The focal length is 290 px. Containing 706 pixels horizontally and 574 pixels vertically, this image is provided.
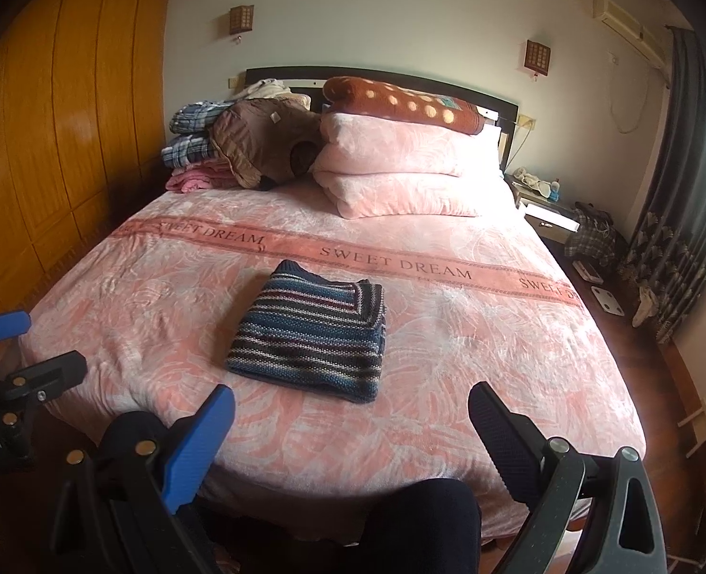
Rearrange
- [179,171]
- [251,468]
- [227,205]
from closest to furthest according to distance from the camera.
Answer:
[251,468], [227,205], [179,171]

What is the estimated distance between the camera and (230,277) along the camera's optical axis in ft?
2.14

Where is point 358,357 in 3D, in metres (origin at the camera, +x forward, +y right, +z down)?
(0.449, 0.009, 0.110)

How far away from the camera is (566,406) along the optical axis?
1.458 ft

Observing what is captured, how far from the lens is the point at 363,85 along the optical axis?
2.507 feet

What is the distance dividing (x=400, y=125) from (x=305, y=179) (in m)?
0.51

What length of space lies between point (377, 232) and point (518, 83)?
180.3 centimetres

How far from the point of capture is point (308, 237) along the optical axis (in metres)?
0.82

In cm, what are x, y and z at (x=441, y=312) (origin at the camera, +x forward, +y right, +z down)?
(63.3, 19.9, 5.6)

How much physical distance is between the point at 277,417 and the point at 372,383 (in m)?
0.15

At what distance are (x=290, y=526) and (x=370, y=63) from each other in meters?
2.33

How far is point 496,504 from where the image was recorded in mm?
341

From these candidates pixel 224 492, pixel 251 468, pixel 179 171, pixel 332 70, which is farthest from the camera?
pixel 332 70

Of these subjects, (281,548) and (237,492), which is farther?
(281,548)

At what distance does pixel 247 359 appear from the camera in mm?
438

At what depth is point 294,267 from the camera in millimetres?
616

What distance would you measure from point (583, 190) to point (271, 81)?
8.229 ft

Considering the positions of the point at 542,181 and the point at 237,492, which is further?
the point at 542,181

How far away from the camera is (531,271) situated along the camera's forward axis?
2.781 ft

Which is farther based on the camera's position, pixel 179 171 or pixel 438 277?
pixel 179 171

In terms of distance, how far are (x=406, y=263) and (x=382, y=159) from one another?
0.35 metres

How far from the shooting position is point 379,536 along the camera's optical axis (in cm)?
26.1

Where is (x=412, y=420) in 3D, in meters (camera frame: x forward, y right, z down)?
(0.420, 0.095, 0.211)
